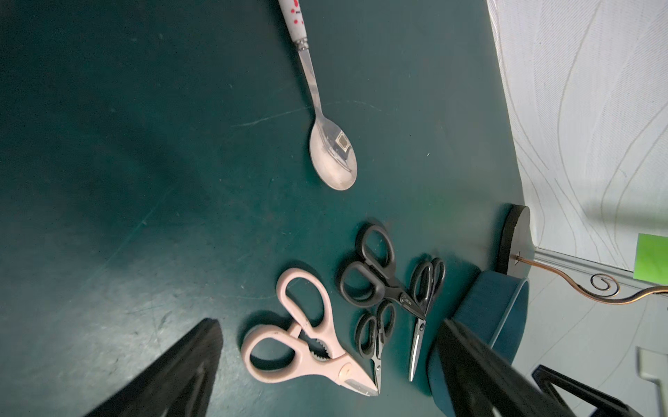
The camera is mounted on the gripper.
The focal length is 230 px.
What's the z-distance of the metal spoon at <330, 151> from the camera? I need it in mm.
163
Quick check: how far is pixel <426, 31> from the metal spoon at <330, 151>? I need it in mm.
167
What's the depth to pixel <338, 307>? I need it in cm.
21.4
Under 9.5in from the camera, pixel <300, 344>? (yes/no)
Yes
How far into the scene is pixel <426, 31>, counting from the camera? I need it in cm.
22.8
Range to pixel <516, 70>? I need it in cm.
35.8
